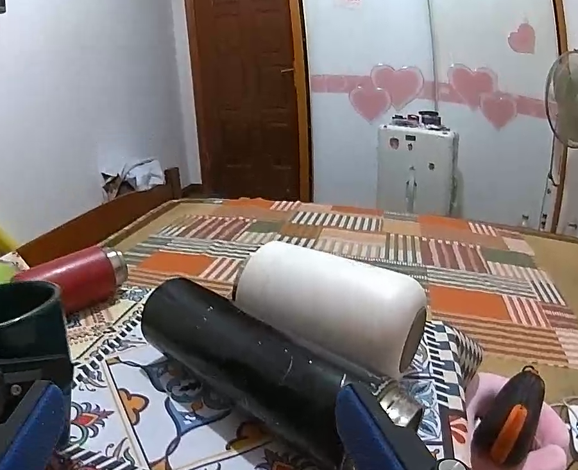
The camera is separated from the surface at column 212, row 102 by two hundred eighty-five centimetres.
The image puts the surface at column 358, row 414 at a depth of ten centimetres.
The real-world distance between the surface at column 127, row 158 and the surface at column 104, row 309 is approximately two hundred six centimetres.
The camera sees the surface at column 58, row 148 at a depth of one hundred sixty-three centimetres.
